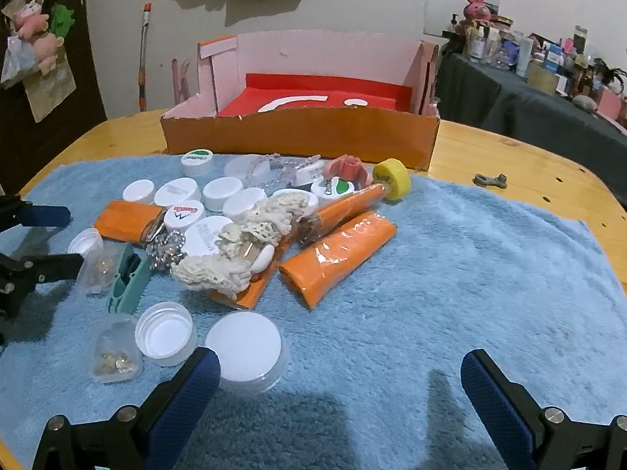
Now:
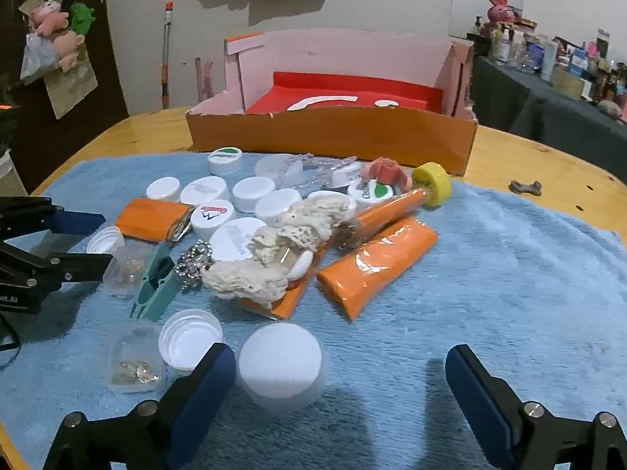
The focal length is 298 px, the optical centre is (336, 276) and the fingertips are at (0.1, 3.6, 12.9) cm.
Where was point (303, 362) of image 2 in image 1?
[264, 347]
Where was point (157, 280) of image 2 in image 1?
[127, 275]
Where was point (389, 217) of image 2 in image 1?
[347, 211]
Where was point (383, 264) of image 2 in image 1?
[341, 256]
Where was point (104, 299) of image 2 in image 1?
[81, 297]
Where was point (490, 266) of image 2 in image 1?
[449, 255]
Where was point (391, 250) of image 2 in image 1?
[349, 242]
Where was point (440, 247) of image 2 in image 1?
[399, 239]
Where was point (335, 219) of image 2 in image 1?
[295, 214]
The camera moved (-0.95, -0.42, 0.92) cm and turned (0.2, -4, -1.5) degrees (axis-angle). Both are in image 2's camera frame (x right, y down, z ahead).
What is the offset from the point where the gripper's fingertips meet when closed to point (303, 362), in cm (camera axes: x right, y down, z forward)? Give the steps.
Match in image 1: (264, 347)
Lens distortion: too large to triangulate
Estimated depth: about 10.8 cm
Right of the camera = (x - centre x) * depth / focal length = (303 - 336) * 10.8 / 298 = -1.2 cm
Down from the camera = (y - centre y) * depth / focal length = (362 - 276) * 10.8 / 298 = 3.1 cm
Offset = (right, down, depth) - fingertips = (-1.2, 3.1, 10.8) - (0.1, 3.6, 12.9) = (-1.3, -0.5, -2.1) cm
Between the fingers? yes
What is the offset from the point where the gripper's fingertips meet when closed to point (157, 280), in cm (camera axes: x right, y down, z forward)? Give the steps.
Match in image 1: (127, 275)
Lens distortion: too large to triangulate
Estimated depth: about 14.7 cm
Right of the camera: about -10.2 cm
Down from the camera: about 0.3 cm
Offset = (right, down, depth) - fingertips = (-10.2, 0.3, 14.7) - (0.1, 3.6, 12.9) = (-10.3, -3.3, 1.8) cm
Between the fingers? no
